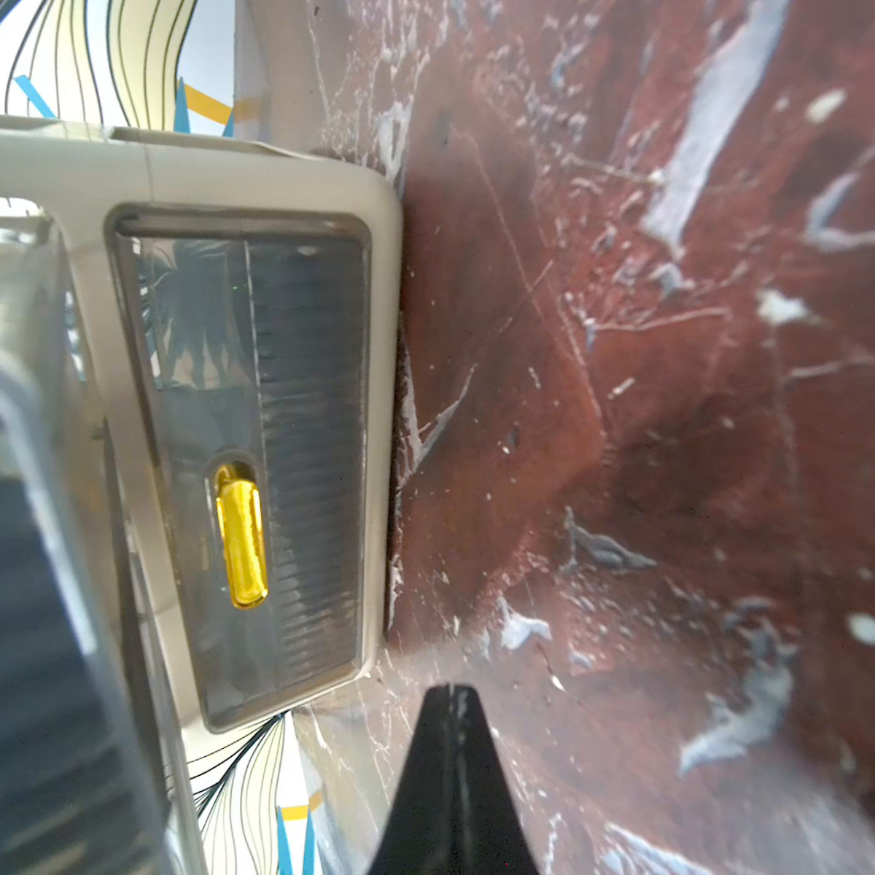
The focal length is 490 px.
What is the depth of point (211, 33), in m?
0.376
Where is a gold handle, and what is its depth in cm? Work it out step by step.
Location: (237, 494)
Endpoints: (234, 464), (247, 609)
Size in pixels = √((247 − 234)² + (609 − 464)²) = 146 px
True size ≈ 4.9 cm
Depth = focal length × true size / size in pixels = 490 × 4.9 / 146 = 16.4 cm
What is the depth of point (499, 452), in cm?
13.1
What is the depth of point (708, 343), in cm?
7.6
